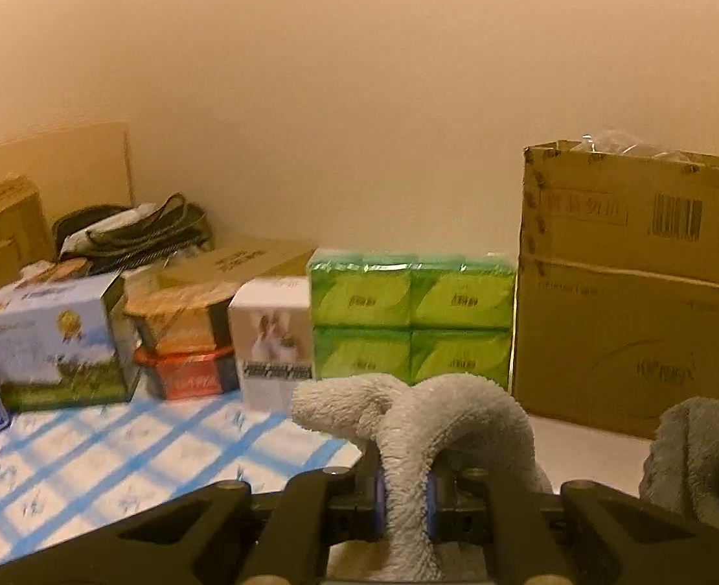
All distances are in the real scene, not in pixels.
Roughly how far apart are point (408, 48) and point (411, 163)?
29.6cm

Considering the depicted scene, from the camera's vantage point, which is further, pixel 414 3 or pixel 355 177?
pixel 355 177

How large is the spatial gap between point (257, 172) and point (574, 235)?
1105 millimetres

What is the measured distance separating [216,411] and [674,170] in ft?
2.409

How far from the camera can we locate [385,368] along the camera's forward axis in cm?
64.9

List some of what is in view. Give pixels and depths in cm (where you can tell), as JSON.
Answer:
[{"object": "stacked tissue packs", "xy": [412, 317], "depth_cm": 62.6}, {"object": "light beige-grey cloth", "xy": [422, 421]}, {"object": "big carton", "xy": [674, 323], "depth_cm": 46.6}]

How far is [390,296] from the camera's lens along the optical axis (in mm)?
624

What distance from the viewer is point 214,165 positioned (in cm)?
149.5

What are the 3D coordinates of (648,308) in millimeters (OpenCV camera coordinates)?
(327, 13, 480)

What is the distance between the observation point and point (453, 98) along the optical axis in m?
1.069

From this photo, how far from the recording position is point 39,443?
660 mm

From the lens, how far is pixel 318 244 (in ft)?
4.561

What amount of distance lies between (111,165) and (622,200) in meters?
1.773

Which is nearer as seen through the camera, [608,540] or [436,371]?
[608,540]

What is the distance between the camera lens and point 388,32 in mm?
1090

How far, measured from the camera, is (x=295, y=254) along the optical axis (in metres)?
1.306

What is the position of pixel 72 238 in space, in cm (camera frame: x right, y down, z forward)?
(-89.0, -17.9, 130.5)

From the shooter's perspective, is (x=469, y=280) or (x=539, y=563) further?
(x=469, y=280)
